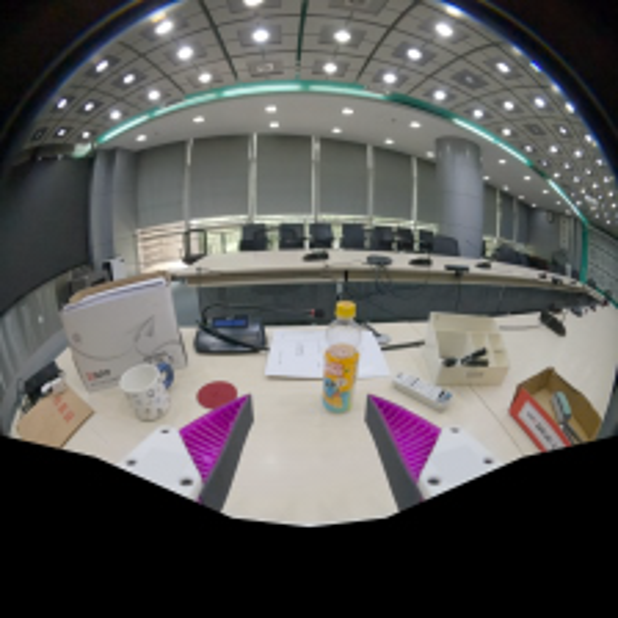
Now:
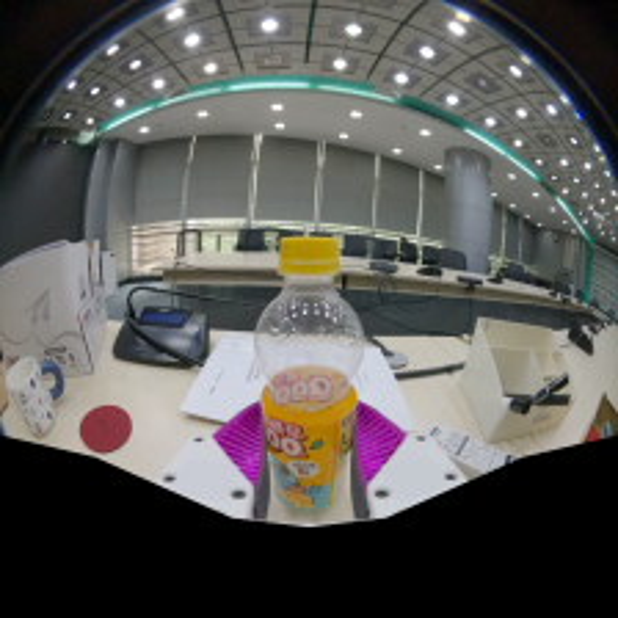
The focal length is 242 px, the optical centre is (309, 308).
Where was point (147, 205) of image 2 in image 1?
[150, 209]
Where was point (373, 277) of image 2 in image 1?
[370, 271]
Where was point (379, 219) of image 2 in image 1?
[375, 207]
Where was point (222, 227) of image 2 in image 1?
[225, 225]
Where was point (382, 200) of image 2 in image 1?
[377, 188]
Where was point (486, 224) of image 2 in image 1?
[478, 210]
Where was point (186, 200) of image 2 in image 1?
[188, 201]
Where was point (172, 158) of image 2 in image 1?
[170, 162]
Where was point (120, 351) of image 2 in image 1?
[202, 348]
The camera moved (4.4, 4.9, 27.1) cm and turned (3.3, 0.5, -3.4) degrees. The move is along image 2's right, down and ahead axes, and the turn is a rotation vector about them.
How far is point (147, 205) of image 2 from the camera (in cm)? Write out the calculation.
Match in image 1: (150, 209)
Lens distortion: too large to triangulate
Estimated depth: about 382.5 cm
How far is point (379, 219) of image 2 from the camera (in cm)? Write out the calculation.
Match in image 1: (375, 207)
Lens distortion: too large to triangulate
Estimated depth: about 531.8 cm
